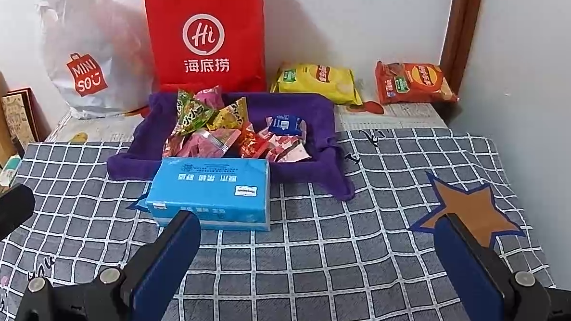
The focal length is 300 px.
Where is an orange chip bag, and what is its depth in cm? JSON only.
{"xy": [398, 81], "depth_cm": 65.4}
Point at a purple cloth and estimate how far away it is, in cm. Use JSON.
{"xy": [139, 164], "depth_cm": 39.1}
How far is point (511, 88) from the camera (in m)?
0.52
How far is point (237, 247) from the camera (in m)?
0.34
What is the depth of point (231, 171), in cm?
36.4
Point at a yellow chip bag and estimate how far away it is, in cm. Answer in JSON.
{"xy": [334, 83], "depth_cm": 62.6}
